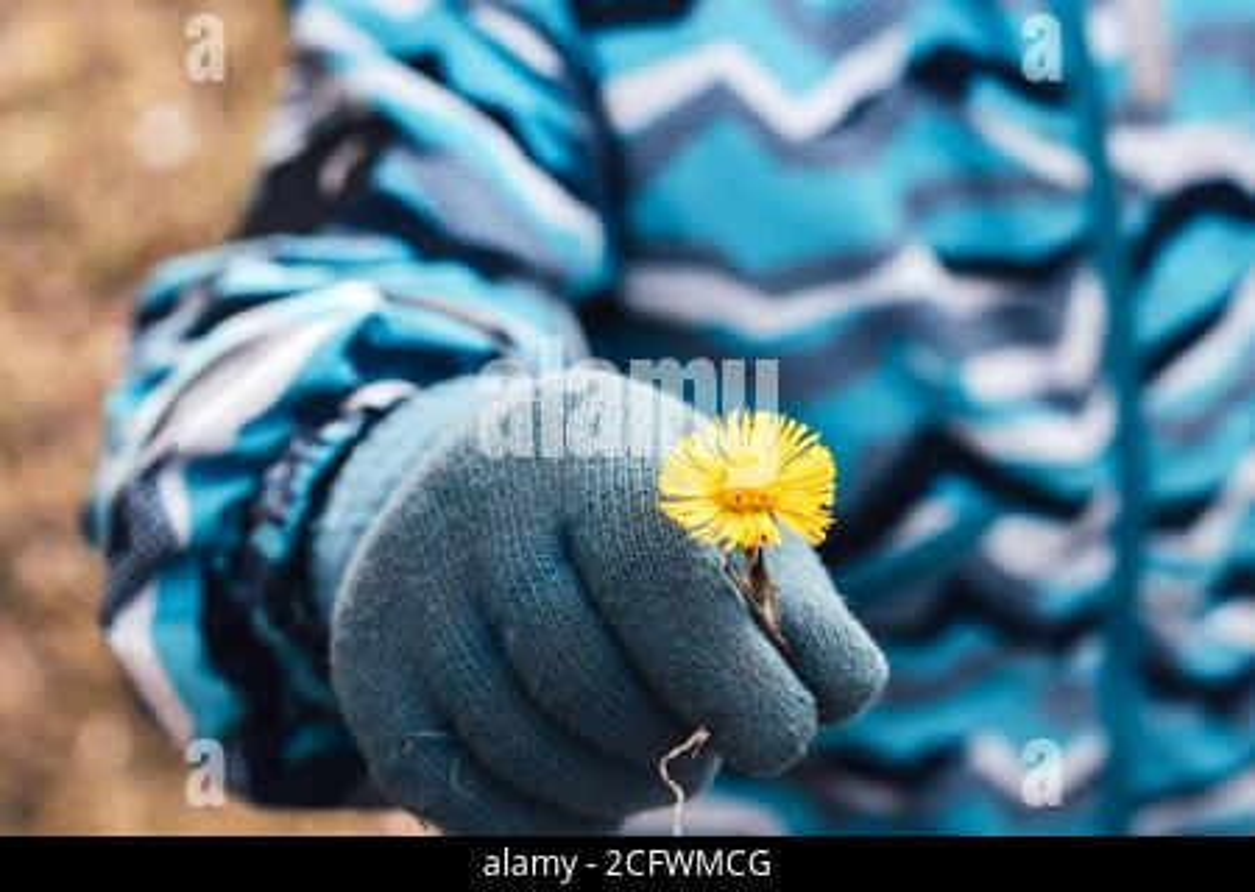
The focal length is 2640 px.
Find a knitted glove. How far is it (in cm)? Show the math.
Position in the image: (559, 614)
Endpoints: (324, 519), (838, 720)
Size in the image = √((838 − 324)² + (720 − 519)²) = 552 px
Physical size ≈ 9.5 cm
Depth = focal length × physical size ÷ size in the image = 2640 × 9.5 ÷ 552 = 45.4 cm
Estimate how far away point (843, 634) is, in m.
0.445
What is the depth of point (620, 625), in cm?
44.3
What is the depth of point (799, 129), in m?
0.585
